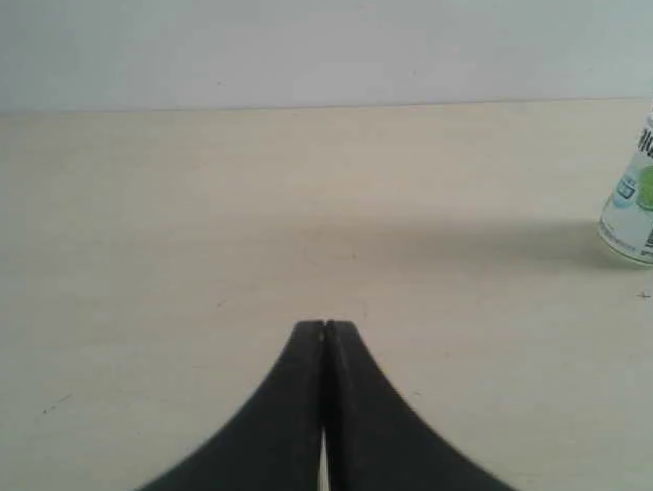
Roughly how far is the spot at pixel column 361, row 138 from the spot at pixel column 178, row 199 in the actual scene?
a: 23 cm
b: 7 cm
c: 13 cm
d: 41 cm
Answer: a
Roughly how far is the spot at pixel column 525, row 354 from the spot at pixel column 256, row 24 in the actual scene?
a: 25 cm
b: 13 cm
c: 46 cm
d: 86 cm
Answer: c
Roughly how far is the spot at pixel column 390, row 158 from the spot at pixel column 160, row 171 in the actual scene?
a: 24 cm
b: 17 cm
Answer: a
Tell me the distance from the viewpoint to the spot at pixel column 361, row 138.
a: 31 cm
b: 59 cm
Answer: b
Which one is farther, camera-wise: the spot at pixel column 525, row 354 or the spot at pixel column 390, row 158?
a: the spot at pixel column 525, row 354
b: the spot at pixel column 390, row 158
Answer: b
